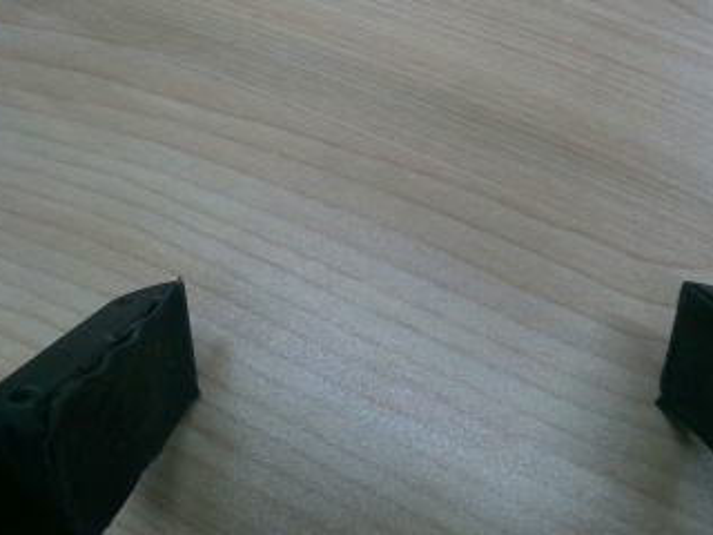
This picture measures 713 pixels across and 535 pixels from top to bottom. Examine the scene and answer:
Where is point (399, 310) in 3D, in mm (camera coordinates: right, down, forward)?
(9, 9, 103)

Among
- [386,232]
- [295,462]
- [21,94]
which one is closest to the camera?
[295,462]

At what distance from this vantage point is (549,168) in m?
0.117

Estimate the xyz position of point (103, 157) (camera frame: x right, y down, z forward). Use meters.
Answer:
(-0.065, -0.028, 0.128)

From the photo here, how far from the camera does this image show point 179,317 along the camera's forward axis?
80 millimetres

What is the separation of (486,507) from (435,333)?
0.034 m

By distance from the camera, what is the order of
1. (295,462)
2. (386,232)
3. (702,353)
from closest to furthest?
(702,353)
(295,462)
(386,232)

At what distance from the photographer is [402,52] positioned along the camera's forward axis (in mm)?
138

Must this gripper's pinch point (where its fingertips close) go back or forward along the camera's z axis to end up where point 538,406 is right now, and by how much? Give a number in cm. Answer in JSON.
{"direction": "back", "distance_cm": 1.9}

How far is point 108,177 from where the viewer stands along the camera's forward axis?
0.124 meters

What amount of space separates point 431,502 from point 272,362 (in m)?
0.041

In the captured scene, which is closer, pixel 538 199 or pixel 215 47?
pixel 538 199

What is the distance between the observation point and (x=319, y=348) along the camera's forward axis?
10.1 cm

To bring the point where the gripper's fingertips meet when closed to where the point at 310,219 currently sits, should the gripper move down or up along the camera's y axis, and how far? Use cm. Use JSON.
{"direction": "up", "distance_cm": 1.8}

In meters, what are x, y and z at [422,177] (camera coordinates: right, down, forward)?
(0.016, -0.022, 0.118)

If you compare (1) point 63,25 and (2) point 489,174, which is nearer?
(2) point 489,174

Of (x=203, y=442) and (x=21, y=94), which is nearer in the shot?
(x=203, y=442)

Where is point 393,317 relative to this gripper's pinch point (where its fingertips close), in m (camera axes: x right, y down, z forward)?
(-0.008, 0.004, -0.009)

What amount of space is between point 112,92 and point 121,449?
0.108 meters

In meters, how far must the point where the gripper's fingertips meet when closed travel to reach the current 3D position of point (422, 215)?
0.019

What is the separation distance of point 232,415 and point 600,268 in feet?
0.275

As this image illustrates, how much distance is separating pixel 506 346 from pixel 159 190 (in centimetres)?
9.0

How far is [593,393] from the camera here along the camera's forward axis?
0.093 meters

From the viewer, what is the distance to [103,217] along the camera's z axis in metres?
0.119

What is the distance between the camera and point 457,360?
9.8 centimetres

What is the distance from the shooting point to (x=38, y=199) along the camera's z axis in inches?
4.83
